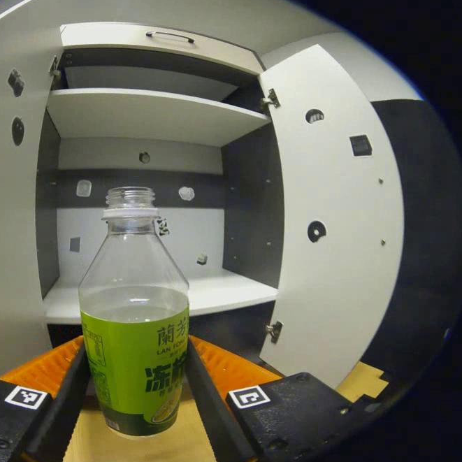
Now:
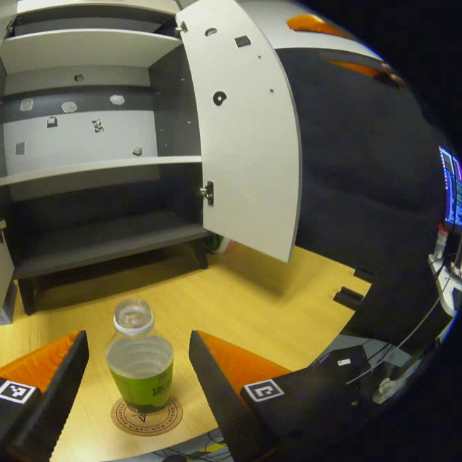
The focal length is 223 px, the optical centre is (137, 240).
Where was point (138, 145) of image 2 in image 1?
[204, 252]
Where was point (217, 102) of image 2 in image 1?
[312, 237]
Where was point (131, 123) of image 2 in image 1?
[199, 225]
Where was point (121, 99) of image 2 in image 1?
[190, 193]
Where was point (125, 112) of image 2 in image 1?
[194, 211]
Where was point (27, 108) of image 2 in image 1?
[84, 194]
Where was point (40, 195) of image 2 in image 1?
hidden
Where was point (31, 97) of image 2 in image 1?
[89, 178]
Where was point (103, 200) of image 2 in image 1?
hidden
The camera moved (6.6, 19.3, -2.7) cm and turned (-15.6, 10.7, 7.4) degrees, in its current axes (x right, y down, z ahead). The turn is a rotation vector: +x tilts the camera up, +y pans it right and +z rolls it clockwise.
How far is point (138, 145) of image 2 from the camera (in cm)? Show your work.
Same point in image 1: (204, 252)
Lens distortion: too large to triangulate
Depth ≈ 66.4 cm
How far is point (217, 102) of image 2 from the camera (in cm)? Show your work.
Same point in image 1: (312, 237)
Lens distortion: too large to triangulate
Depth ≈ 36.1 cm
